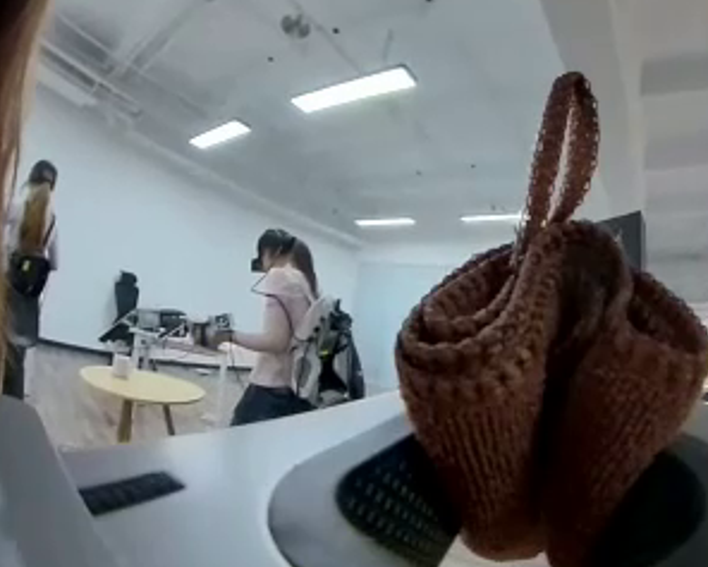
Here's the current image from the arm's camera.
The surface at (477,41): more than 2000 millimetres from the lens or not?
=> yes
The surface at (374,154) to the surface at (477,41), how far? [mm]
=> 3260 millimetres
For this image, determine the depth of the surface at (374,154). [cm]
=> Its depth is about 607.3 centimetres.
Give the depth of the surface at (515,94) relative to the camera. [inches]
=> Depth: 138.2 inches.
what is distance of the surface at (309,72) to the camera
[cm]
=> Somewhere near 427.6 centimetres.
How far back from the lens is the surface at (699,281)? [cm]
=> The depth is 543.7 centimetres.
